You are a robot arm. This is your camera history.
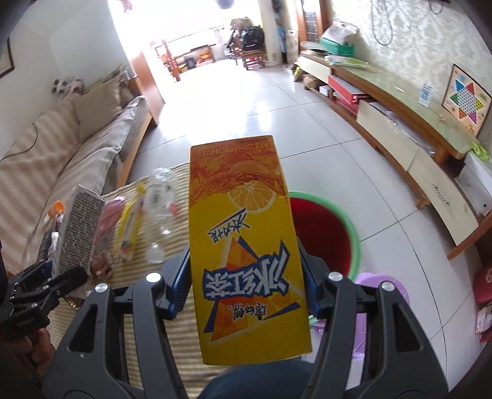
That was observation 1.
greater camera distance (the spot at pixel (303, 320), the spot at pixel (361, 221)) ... The spot at pixel (361, 221)
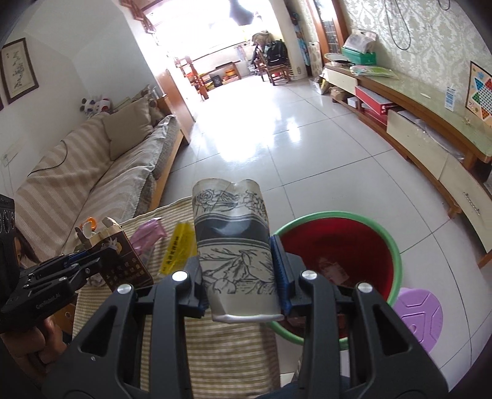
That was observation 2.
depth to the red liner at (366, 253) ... 0.300 m
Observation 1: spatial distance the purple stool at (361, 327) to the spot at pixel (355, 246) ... 0.281 m
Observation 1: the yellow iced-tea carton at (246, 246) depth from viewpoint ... 0.091 m
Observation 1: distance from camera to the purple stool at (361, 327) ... 0.307 m
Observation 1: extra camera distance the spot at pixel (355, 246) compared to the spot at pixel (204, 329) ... 0.175 m
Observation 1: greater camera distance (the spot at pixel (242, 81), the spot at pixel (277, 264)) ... The spot at pixel (242, 81)
